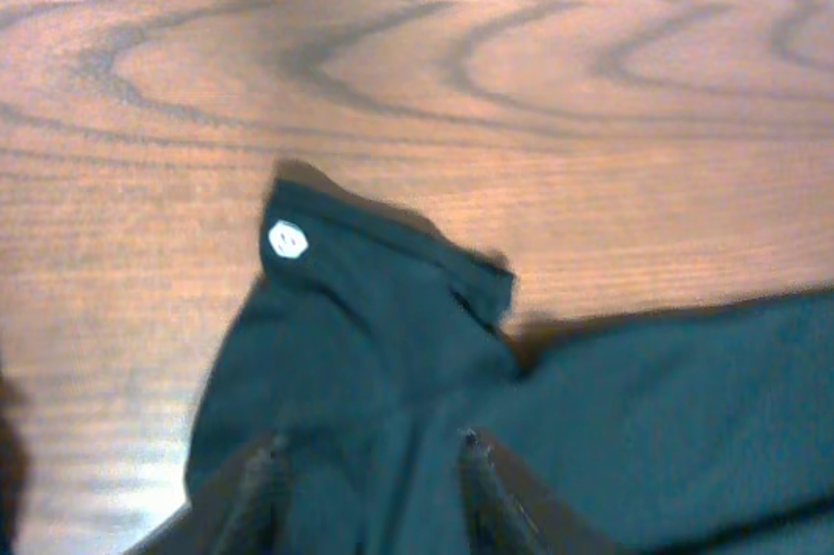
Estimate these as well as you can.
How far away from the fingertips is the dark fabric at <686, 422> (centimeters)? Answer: 32
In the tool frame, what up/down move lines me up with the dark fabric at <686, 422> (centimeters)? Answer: down 16
